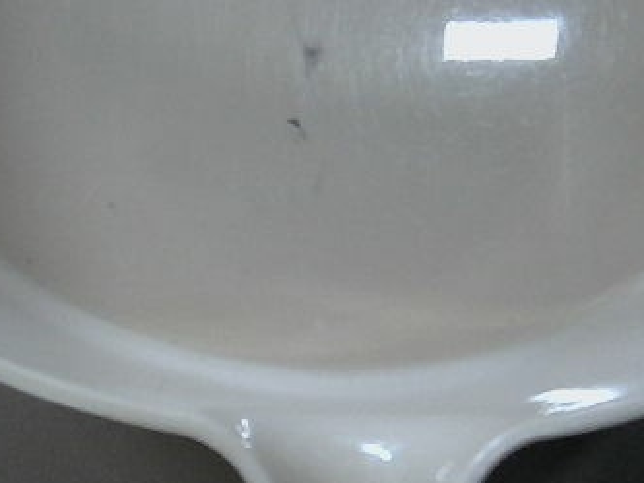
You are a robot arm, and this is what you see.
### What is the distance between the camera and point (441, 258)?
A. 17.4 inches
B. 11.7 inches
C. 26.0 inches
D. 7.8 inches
D. 7.8 inches

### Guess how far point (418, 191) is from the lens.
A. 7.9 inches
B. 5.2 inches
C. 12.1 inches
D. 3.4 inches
A. 7.9 inches

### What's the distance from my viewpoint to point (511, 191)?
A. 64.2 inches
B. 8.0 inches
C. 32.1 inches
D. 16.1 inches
B. 8.0 inches

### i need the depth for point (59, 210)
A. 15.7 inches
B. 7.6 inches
B. 7.6 inches

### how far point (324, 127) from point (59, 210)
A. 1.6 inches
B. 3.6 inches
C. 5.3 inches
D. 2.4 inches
D. 2.4 inches

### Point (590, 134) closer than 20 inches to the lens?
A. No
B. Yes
B. Yes

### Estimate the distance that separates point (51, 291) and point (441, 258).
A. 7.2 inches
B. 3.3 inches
B. 3.3 inches

